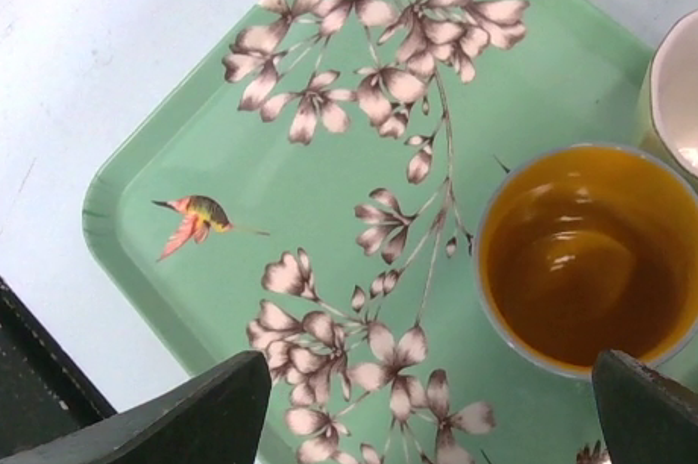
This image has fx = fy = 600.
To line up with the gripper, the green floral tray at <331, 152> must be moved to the right in this image.
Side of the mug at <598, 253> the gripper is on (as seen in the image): left
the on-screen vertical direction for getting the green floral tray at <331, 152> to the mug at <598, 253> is down
